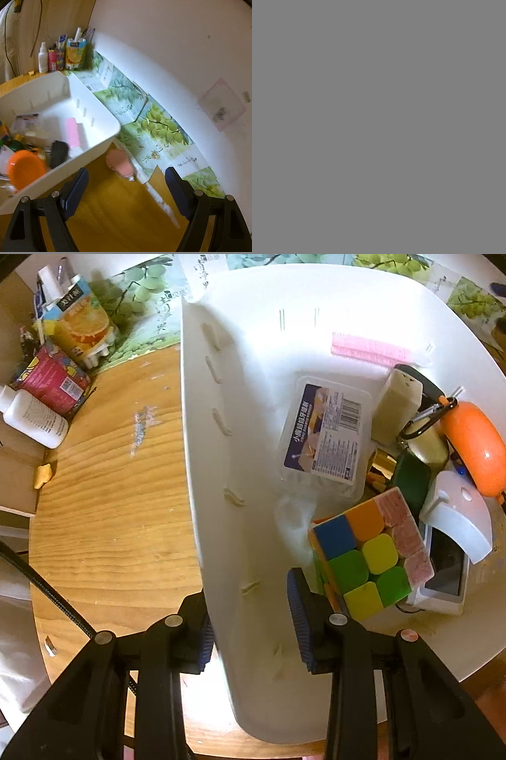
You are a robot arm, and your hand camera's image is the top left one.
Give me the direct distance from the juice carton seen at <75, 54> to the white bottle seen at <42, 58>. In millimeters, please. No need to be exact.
137
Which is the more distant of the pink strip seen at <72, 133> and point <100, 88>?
point <100, 88>
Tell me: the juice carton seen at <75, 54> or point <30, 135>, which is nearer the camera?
point <30, 135>
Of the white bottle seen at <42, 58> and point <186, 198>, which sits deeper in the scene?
white bottle seen at <42, 58>
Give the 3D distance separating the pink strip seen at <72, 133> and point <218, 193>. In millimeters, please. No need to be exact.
367
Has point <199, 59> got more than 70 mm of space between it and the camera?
yes
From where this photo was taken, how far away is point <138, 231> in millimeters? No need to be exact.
172
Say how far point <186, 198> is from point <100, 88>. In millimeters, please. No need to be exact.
403
